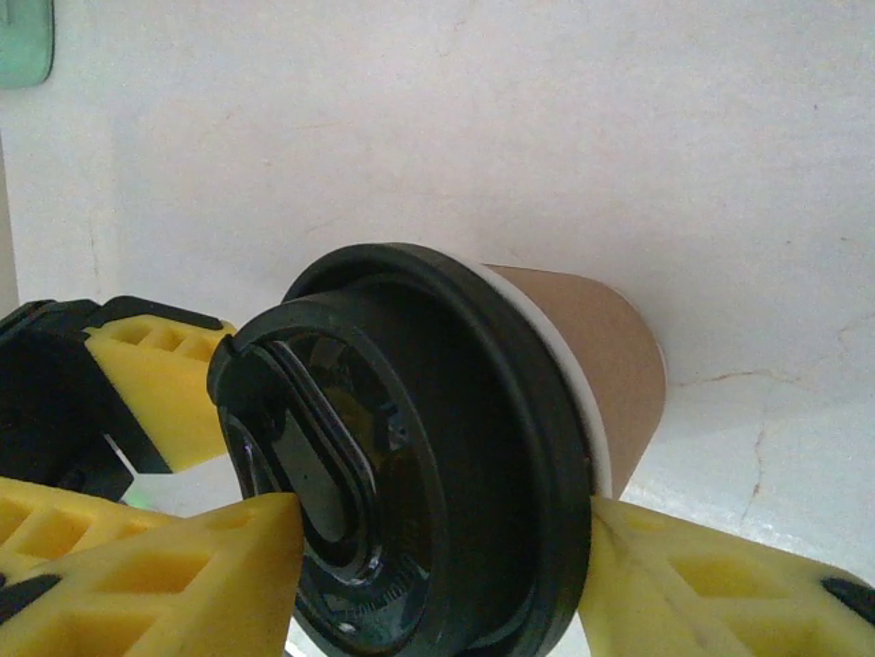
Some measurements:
The black lid at pixel (393, 396) — how much sideways and how much up or down to line up, in mm? Roughly is fine. Say it as you would aloud.

eight millimetres left, twenty-six millimetres up

